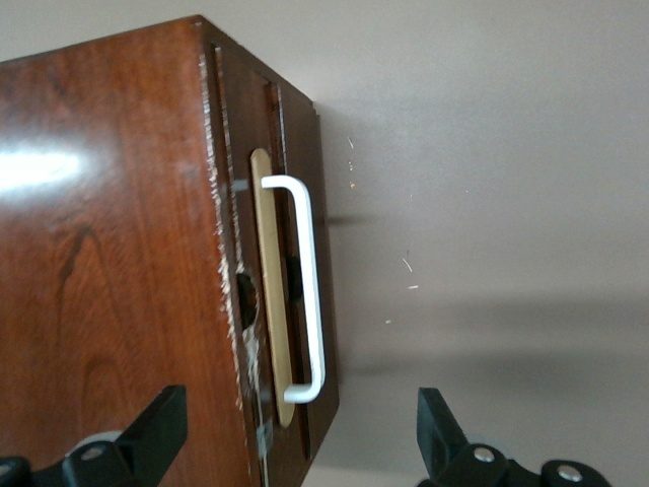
fingertip-to-handle at [309, 294] distance (cm) = 11.6
